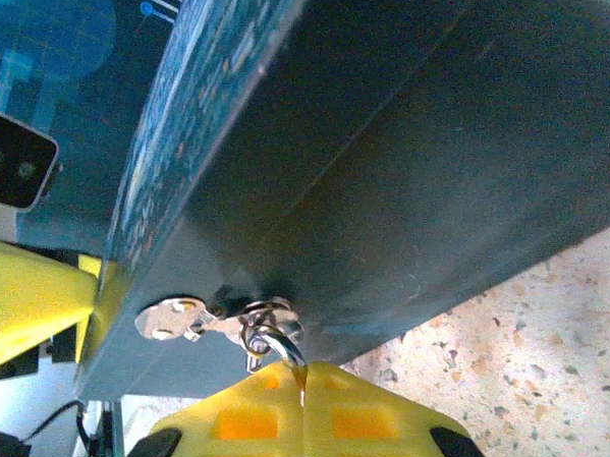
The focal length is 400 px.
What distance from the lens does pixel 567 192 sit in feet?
0.226

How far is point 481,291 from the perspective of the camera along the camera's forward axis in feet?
0.312

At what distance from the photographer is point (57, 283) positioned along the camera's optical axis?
0.472 feet

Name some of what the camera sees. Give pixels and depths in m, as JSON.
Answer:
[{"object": "silver latch plate", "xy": [174, 321], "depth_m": 0.089}, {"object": "thin dark metal key", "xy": [301, 388], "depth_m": 0.078}]

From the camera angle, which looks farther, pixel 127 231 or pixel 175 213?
pixel 127 231

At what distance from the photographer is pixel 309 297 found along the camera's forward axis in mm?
92

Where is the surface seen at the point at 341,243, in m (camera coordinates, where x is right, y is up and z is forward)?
(0.007, -0.003, 0.076)

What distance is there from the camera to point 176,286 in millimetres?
82

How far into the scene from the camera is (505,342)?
88mm

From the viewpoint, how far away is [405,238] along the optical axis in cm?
7.6

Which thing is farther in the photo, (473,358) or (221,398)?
(473,358)

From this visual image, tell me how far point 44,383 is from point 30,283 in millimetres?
647

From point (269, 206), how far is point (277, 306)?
3.3cm

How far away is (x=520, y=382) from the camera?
83 mm

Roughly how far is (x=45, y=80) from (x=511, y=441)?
70.7cm

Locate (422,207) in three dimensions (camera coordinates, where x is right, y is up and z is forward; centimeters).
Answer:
(2.0, 0.4, 6.9)

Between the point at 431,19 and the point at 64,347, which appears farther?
the point at 64,347

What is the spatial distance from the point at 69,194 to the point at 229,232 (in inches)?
25.93
